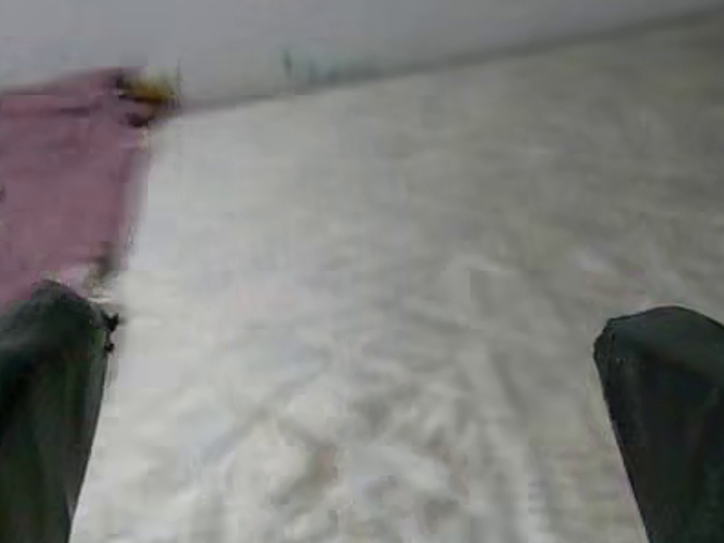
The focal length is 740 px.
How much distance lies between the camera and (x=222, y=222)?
38.28 inches

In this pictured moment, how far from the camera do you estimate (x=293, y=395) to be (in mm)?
684

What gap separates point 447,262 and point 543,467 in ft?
0.985

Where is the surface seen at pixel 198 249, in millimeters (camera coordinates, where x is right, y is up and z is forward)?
(-206, 26, 922)

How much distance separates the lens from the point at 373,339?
28.96 inches

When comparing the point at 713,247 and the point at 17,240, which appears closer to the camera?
the point at 713,247

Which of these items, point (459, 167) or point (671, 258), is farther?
point (459, 167)

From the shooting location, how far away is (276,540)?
0.552 m

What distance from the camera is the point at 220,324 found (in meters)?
0.786

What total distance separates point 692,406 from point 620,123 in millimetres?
1054

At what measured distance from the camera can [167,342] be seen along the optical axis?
2.536 feet

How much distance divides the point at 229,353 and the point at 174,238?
267 mm

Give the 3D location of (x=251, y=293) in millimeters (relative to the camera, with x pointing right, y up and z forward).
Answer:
(-124, -26, 828)

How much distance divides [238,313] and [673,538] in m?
0.730

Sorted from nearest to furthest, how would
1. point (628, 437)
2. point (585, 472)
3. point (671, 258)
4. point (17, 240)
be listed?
point (628, 437) → point (585, 472) → point (671, 258) → point (17, 240)

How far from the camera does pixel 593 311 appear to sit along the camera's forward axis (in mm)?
735

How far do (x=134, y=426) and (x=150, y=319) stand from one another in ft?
0.550

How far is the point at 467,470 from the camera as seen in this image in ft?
1.932

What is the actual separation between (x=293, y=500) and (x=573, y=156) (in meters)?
0.626

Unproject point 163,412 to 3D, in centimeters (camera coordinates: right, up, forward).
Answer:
(-18.7, -13.3, 68.5)

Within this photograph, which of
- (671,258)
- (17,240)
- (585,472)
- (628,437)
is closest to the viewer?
(628,437)

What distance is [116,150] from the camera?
1160 millimetres

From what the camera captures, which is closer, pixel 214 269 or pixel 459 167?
pixel 214 269
